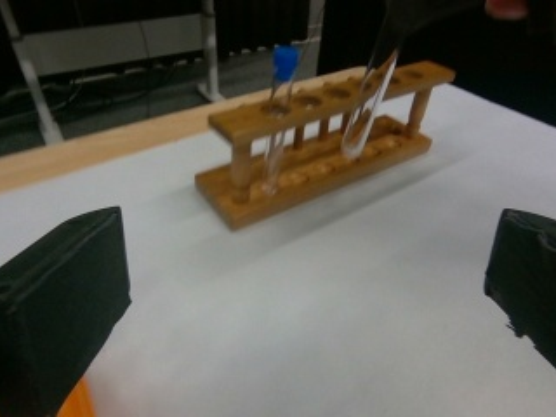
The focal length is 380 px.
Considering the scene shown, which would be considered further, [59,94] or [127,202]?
[59,94]

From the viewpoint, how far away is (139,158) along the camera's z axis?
1.208 feet

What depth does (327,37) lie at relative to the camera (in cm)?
147.0

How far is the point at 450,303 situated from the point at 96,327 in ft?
0.793

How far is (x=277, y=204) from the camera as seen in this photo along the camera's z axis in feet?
1.016

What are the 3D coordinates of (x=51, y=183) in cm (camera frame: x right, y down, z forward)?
(-20.2, -2.2, 33.1)

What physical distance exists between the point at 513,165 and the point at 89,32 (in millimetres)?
1577

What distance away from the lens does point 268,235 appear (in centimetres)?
29.7

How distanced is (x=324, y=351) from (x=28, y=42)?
163.0 centimetres

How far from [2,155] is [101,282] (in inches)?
68.69

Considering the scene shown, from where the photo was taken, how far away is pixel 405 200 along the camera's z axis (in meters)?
0.340

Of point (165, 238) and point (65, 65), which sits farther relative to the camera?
point (65, 65)

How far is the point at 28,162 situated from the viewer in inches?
15.24

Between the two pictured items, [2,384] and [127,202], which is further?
[127,202]

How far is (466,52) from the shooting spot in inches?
38.92

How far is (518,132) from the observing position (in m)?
0.452

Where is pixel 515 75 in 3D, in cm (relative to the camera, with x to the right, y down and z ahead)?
(56.3, -31.6, 90.1)

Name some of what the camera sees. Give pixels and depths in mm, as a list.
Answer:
- rack (320, 148): 370 mm
